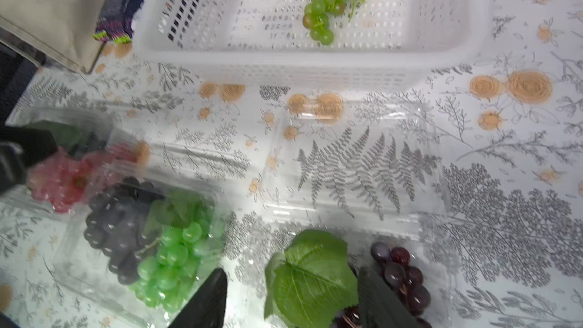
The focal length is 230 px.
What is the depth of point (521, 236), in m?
0.210
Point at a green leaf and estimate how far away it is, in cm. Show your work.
Pixel: (314, 281)
Endpoints: (280, 312), (346, 252)
Size in the image = sqrt((346 - 280)^2 + (312 - 252)^2) = 89 px
Actual size: about 7.0 cm
Depth = focal length * actual size / size in the image = 230 * 7.0 / 89 = 18.1 cm
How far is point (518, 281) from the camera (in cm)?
20.1
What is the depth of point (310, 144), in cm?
28.6
